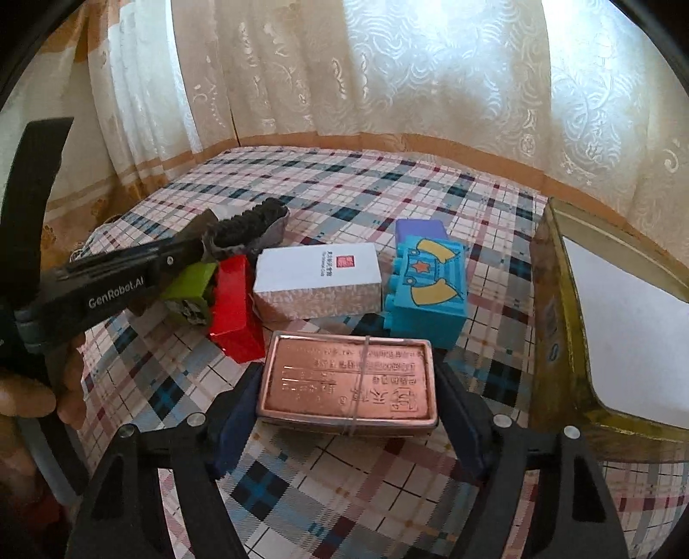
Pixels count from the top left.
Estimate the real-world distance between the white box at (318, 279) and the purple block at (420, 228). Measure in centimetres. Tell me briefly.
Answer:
roughly 9.3 cm
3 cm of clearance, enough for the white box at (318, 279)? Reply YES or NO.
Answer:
NO
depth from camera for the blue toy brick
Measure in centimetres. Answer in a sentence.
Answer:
The blue toy brick sits about 13.3 cm away.
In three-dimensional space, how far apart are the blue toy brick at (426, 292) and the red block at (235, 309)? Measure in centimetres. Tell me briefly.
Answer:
Around 10.2 cm.
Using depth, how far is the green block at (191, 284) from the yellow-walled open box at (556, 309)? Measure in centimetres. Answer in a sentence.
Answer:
That's roughly 22.1 cm.
